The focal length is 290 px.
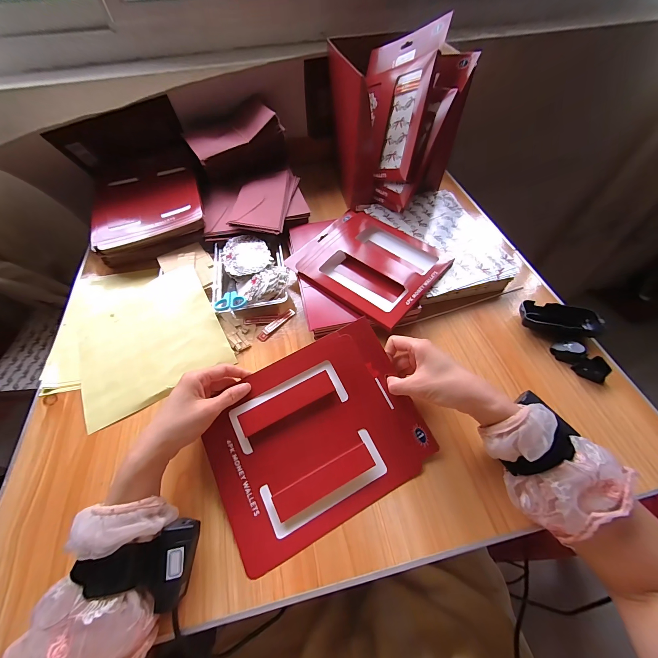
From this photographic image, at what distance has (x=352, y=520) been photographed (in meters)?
0.333

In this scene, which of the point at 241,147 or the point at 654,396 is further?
the point at 654,396

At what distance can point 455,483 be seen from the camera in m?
0.349

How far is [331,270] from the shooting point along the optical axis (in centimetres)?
50.9

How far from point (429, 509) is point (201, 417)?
0.916 feet

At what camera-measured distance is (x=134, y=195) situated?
23.17 inches

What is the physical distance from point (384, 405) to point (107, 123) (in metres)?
0.778

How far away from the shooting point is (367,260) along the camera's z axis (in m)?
0.533

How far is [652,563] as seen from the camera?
0.863ft

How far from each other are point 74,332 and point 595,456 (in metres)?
0.729

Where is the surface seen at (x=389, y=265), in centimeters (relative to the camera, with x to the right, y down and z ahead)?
(10.8, -11.3, 51.9)

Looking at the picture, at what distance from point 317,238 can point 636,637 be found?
613mm

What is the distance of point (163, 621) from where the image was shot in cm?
28.5

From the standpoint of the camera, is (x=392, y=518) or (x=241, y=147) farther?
(x=241, y=147)

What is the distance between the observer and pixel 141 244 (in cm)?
55.7

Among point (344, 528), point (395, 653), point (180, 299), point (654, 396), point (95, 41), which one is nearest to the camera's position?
point (344, 528)

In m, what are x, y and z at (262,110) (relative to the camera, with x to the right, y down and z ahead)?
(-0.136, -0.449, 0.598)

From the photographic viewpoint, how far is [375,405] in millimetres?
376

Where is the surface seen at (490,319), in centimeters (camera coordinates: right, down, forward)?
(27.1, -1.6, 48.8)

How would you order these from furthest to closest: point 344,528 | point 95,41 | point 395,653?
point 95,41
point 395,653
point 344,528

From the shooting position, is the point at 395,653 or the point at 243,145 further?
the point at 243,145

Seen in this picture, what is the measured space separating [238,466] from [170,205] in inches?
19.94

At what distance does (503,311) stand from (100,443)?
2.115ft
